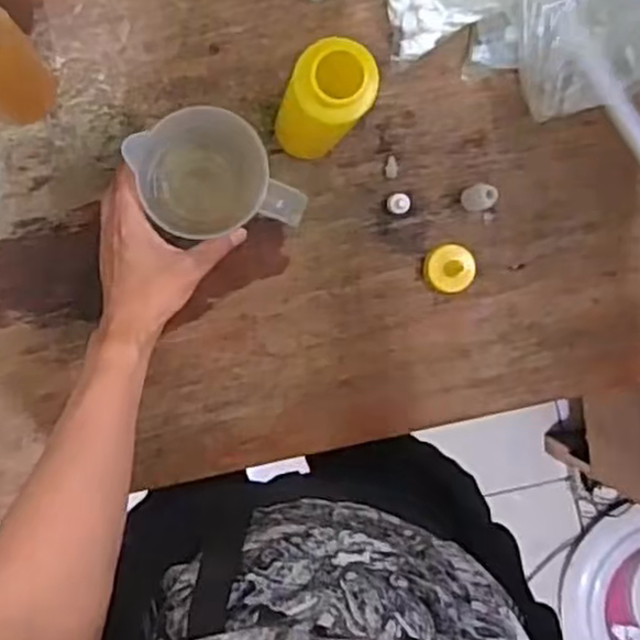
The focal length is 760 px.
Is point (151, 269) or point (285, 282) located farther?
point (285, 282)

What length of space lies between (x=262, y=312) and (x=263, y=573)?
0.972ft

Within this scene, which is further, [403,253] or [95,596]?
[403,253]

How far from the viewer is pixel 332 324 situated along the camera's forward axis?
722mm

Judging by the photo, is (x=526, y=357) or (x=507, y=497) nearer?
(x=526, y=357)

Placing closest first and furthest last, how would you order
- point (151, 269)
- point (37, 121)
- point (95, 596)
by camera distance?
1. point (95, 596)
2. point (151, 269)
3. point (37, 121)

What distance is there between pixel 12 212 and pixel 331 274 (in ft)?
0.98

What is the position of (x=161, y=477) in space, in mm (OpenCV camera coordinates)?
(-147, 145, 691)

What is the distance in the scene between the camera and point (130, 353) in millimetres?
562

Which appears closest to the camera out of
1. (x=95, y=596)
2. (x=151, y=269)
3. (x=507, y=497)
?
(x=95, y=596)

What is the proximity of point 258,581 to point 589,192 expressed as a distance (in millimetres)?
477

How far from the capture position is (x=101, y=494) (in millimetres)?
502

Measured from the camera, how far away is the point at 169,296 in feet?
1.92

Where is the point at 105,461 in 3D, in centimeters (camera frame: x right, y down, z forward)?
(-14.9, 9.8, 51.4)

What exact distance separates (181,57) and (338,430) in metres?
0.37

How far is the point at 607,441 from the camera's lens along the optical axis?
130.2 centimetres

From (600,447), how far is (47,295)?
3.186ft

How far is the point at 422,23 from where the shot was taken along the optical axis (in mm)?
675

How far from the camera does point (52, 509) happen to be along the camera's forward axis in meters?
0.47

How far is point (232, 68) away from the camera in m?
0.69

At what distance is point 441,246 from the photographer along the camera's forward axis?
72.0cm

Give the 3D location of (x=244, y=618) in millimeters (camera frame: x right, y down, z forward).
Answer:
(-44, 170, 434)

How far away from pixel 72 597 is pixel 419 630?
206mm
